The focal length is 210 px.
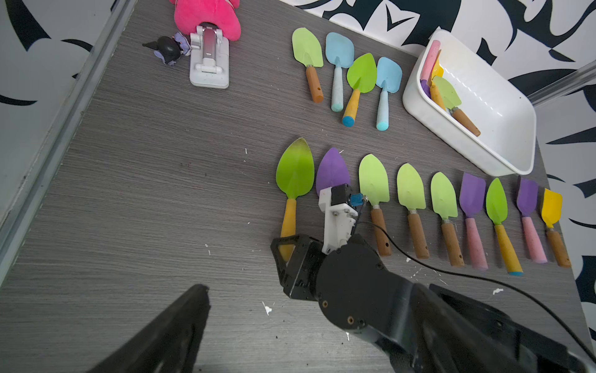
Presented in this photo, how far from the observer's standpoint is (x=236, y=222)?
1.113 ft

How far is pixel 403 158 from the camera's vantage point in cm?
47.6

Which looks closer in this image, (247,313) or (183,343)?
(183,343)

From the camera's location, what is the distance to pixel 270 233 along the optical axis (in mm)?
349

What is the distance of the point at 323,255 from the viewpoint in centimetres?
26.2

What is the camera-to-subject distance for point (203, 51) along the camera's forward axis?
0.382m

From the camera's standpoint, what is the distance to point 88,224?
0.285 metres

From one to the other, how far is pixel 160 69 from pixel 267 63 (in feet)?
0.647

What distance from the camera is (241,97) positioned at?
400 mm

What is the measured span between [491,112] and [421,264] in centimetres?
50.7

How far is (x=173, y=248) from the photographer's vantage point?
1.003ft

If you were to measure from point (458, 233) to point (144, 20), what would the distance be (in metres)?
0.752

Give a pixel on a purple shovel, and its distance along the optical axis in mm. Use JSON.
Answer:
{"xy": [331, 168], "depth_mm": 400}

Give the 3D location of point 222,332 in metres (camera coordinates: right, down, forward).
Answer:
(-0.116, 0.203, 0.295)

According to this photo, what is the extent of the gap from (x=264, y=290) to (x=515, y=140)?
0.729m

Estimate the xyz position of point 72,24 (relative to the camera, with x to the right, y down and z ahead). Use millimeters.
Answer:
(-393, -245, 351)

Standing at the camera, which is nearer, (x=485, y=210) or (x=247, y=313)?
(x=247, y=313)

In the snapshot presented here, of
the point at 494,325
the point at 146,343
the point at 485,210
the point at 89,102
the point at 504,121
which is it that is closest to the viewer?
the point at 146,343
